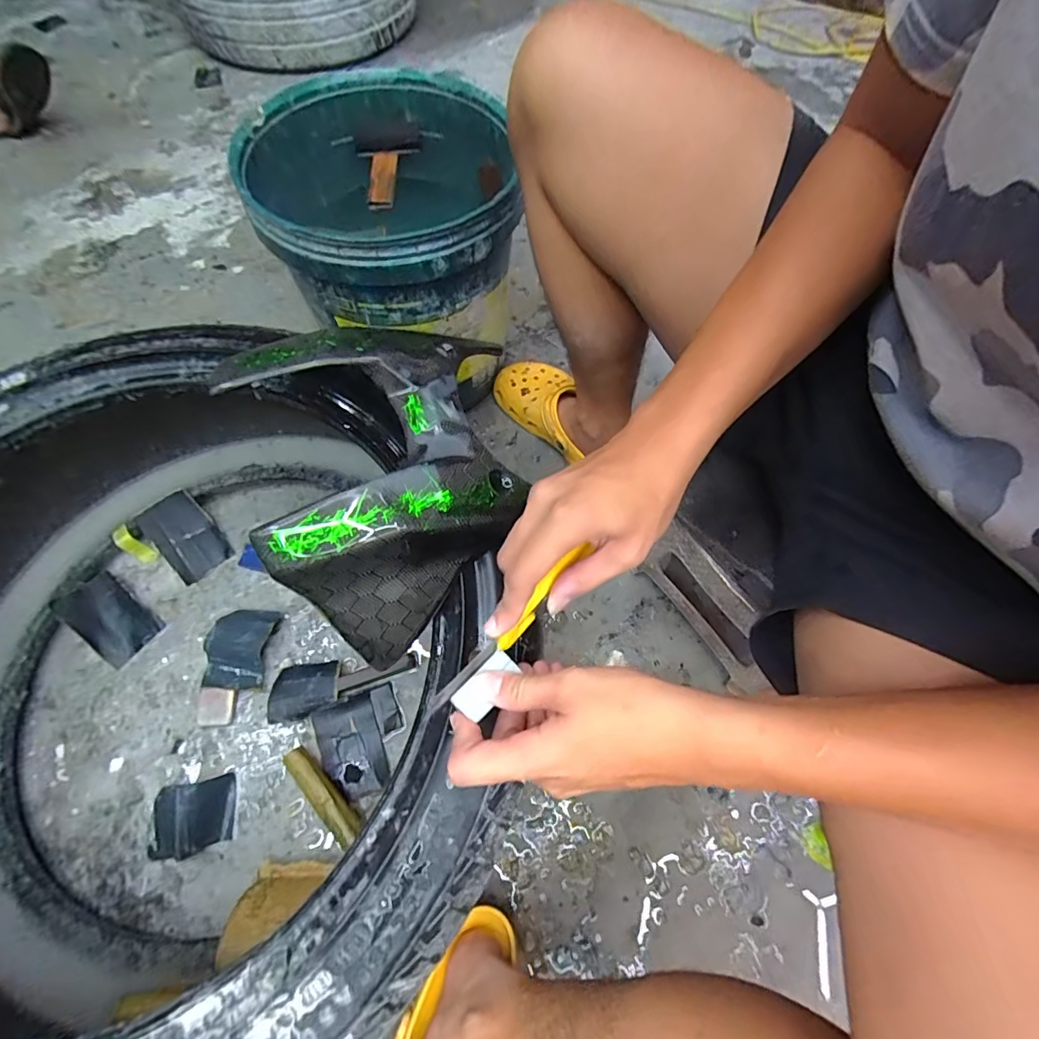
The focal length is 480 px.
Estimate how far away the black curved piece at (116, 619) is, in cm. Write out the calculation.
Edges: (77, 586), (142, 648)
Actual size ≈ 11.5 cm
Size in the image = √((142 - 77)² + (648 - 586)²) = 90 px
Depth = focal length · actual size / size in the image = 480 · 11.5 / 90 = 61.3 cm
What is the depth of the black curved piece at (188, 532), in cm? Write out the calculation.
Edges: (155, 504), (214, 568)
Actual size ≈ 11.9 cm
Size in the image = √((214 - 155)² + (568 - 504)²) = 87 px
Depth = focal length · actual size / size in the image = 480 · 11.9 / 87 = 65.7 cm
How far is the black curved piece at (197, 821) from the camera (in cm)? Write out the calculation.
Edges: (152, 816), (235, 816)
Actual size ≈ 8.9 cm
Size in the image = 235 - 152 = 83 px
Depth = focal length · actual size / size in the image = 480 · 8.9 / 83 = 51.5 cm
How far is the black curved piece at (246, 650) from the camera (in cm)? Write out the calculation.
Edges: (242, 610), (242, 690)
Actual size ≈ 10.0 cm
Size in the image = 690 - 610 = 80 px
Depth = focal length · actual size / size in the image = 480 · 10.0 / 80 = 60.0 cm
